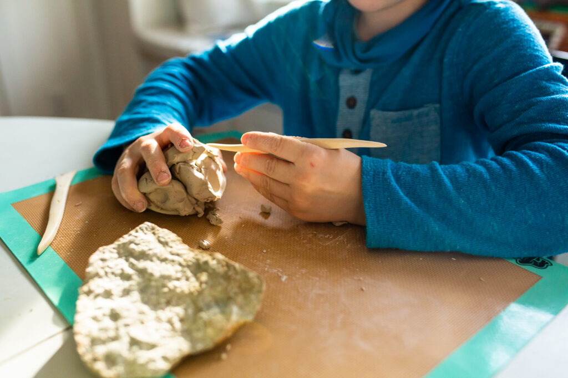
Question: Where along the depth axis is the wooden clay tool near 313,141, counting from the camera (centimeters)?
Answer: 50.0 cm

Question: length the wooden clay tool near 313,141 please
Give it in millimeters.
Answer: 145 mm

